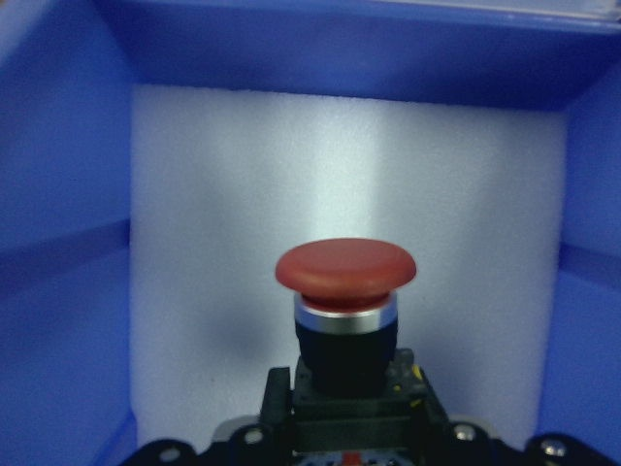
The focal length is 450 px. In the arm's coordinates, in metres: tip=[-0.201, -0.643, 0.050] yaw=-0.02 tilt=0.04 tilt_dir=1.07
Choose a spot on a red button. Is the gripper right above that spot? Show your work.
Red button: at (343, 272)
Where the gripper would land: (345, 395)
Gap right in the picture ≈ -0.002 m
Gap up in the picture ≈ 0.049 m
Picture right, in the arm's axes = (cos(yaw), sin(yaw)) = (cos(-0.02), sin(-0.02)) = (1.000, -0.020)
Picture up, in the arm's axes = (-sin(yaw), cos(yaw)) = (0.020, 1.000)
Move = gap right × picture right + gap up × picture up = -0.002 × (1.000, -0.020) + 0.049 × (0.020, 1.000) = (-0.001, 0.049) m
New position = tip + move = (-0.201, -0.643) + (-0.001, 0.049) = (-0.202, -0.594) m
Distance to move = √((-0.001)² + 0.049²) = 0.049 m
Lined up (within 0.02 m)? 0.049 ≥ 0.02, so no
